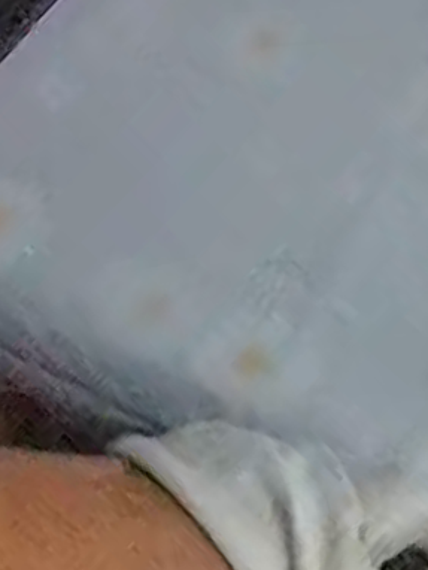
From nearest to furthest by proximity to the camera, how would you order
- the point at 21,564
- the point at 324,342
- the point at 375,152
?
the point at 21,564 → the point at 324,342 → the point at 375,152

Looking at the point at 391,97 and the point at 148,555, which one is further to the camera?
the point at 391,97

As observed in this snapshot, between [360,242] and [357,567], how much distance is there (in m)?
0.190

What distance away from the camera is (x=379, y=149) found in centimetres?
43.7

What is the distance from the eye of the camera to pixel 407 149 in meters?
0.438

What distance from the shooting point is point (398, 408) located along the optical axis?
0.370 m

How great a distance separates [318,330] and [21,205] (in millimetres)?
147

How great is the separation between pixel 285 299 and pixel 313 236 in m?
0.036

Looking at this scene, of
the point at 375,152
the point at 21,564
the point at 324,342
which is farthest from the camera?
the point at 375,152

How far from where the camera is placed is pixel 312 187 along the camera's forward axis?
1.397 ft

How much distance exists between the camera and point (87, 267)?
0.409 m

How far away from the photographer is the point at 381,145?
0.440 m

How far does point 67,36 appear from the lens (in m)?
0.465

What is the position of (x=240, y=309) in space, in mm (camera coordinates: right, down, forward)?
(11, 10, 393)

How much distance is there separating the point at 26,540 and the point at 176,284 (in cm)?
17.3

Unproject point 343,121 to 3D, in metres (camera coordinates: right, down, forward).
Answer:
(0.063, -0.080, 0.445)

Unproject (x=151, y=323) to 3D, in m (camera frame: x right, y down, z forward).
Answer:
(-0.027, 0.016, 0.393)

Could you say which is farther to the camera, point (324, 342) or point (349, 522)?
point (324, 342)

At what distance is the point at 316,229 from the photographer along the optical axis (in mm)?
414

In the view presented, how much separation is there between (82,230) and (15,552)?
195 millimetres

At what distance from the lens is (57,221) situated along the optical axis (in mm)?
417

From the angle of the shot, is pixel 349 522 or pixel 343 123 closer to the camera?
pixel 349 522

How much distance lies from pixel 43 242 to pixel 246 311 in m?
0.097
